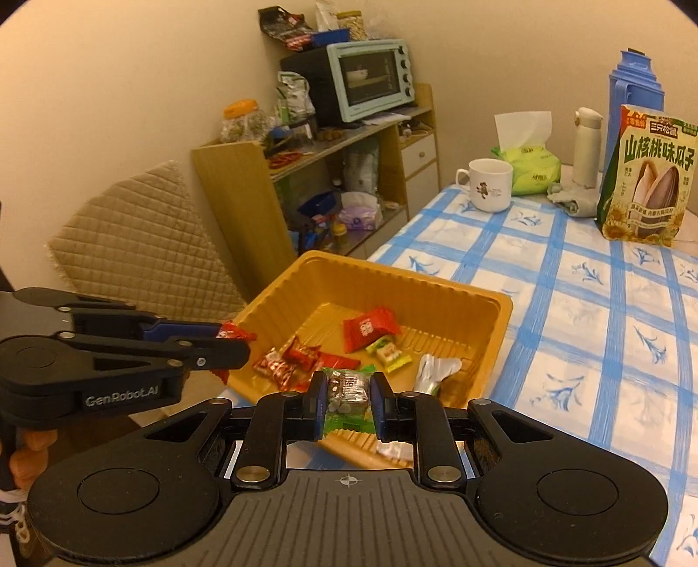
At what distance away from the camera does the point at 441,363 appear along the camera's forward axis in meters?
0.314

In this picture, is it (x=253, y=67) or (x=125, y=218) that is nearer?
(x=125, y=218)

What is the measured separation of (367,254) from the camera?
1196 millimetres

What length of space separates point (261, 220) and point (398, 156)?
596mm

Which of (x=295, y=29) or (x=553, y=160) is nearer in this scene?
(x=553, y=160)

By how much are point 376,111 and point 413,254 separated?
2.781ft

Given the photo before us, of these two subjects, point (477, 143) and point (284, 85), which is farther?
point (477, 143)

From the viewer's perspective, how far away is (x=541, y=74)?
80.8 centimetres

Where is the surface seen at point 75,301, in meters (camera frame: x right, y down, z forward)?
(-0.158, 0.000, 0.140)

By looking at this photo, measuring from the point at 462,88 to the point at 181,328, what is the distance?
1.368m

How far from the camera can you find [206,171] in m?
0.926

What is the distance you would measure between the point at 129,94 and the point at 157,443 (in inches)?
43.11

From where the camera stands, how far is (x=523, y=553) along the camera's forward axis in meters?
0.034

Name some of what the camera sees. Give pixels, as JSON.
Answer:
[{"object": "green-edged clear plastic snack packet", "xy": [348, 393]}]

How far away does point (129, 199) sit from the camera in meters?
0.680

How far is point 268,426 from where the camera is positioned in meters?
0.075

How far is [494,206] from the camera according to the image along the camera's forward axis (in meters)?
0.539

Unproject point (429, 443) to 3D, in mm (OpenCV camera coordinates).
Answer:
(19, 33, 69)
